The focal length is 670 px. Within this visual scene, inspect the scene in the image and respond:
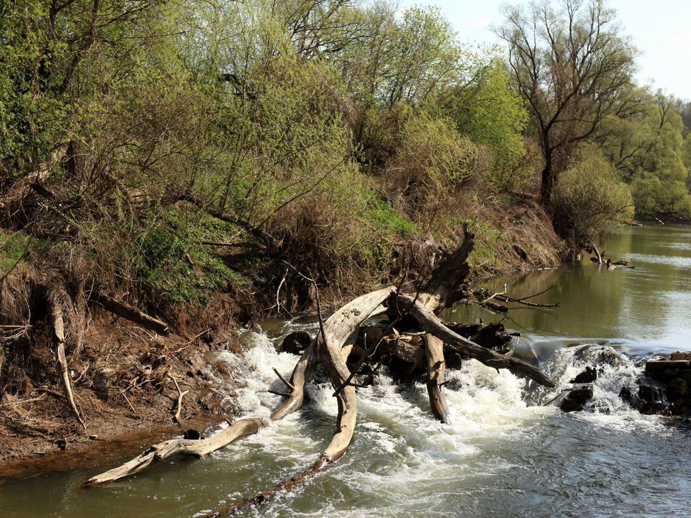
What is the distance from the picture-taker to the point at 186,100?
12.1 metres

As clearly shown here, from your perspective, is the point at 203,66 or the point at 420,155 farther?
the point at 420,155

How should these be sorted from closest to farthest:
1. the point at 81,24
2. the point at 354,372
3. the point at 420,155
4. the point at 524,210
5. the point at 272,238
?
the point at 354,372, the point at 81,24, the point at 272,238, the point at 420,155, the point at 524,210

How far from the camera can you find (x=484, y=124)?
27.6 m

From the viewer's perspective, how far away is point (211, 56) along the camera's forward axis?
53.9 feet

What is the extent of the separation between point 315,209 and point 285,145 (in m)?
1.57

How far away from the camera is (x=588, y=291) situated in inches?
780

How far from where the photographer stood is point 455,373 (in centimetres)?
1088

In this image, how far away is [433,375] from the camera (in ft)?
30.7

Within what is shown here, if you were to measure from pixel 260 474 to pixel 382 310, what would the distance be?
502cm

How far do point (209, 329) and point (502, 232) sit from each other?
631 inches

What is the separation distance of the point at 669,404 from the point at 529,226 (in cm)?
1813

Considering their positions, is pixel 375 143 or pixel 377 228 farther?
pixel 375 143

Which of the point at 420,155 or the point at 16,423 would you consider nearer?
the point at 16,423

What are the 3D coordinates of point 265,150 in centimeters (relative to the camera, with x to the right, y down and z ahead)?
(-168, -227, 1402)

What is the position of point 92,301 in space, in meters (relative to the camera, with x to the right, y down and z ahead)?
(-3.87, 0.65, 10.22)

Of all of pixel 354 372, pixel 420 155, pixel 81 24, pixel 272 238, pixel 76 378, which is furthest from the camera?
pixel 420 155

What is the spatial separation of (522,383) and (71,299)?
705 cm

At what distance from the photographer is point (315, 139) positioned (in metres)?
15.3

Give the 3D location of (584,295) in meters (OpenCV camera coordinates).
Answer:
(6.93, 1.05, 19.22)

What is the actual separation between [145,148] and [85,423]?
5.18m

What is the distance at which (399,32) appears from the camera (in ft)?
86.1

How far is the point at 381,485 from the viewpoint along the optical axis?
7.22m
